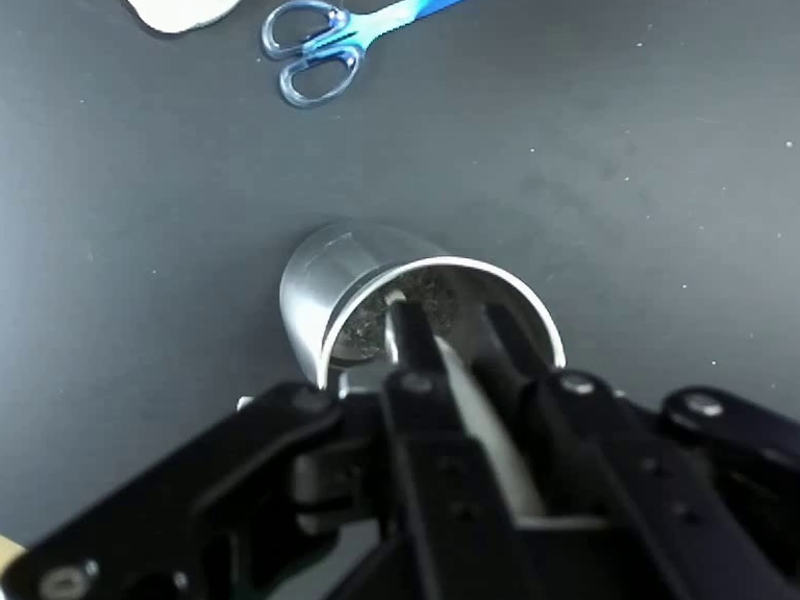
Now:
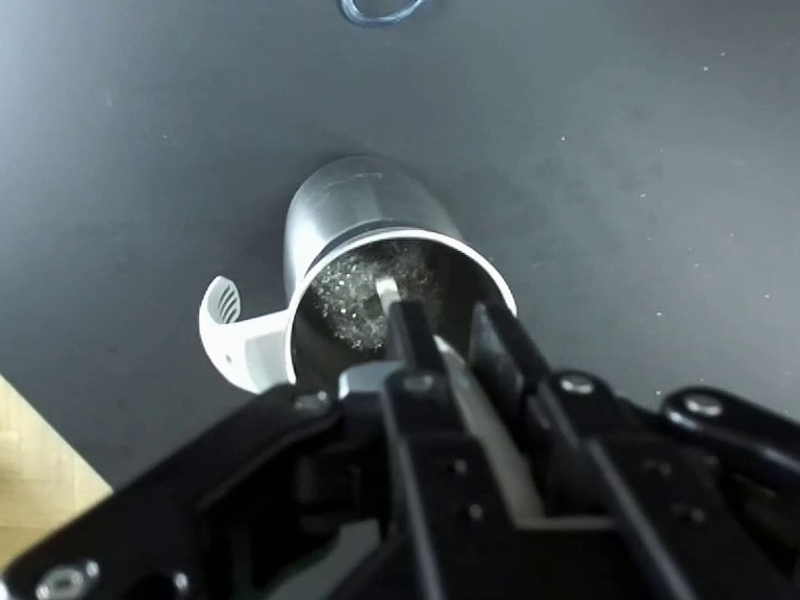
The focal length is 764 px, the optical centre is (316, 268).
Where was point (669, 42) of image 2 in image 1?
[596, 32]
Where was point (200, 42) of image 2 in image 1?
[160, 171]
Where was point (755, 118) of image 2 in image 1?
[702, 75]
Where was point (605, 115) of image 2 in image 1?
[563, 116]
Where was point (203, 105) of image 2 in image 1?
[181, 230]
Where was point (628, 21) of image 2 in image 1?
[552, 25]
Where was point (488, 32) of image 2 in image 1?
[427, 77]
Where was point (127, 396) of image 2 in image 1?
hidden
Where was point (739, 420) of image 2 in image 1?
on the gripper
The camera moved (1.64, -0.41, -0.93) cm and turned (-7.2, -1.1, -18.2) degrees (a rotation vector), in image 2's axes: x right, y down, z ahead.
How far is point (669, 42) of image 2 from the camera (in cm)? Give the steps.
Match in image 1: (596, 32)
Lens distortion: small
Corrected for the turn = (596, 32) rotated by (7.2, 1.1, 18.2) degrees = (703, 30)
Disparity in x = 703 - 669 = 34 px
Pixels from centre = 703 - 316 = 387 px
Depth = (focal length * move right - pixels from centre * move ahead) / disparity = (764 * 1.64 - 387 * (-0.93)) / 34 = (1252.96 - (-359.91)) / 34 = 1612.87 / 34 = 47.4 cm
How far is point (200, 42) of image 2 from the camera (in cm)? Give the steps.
Match in image 1: (160, 171)
Lens distortion: small
Corrected for the turn = (160, 171) rotated by (7.2, 1.1, 18.2) degrees = (225, 30)
Disparity in x = 225 - 200 = 25 px
Pixels from centre = 225 - 316 = -91 px
Depth = (focal length * move right - pixels from centre * move ahead) / disparity = (764 * 1.64 - (-91) * (-0.93)) / 25 = (1252.96 - 84.63) / 25 = 1168.33 / 25 = 46.7 cm
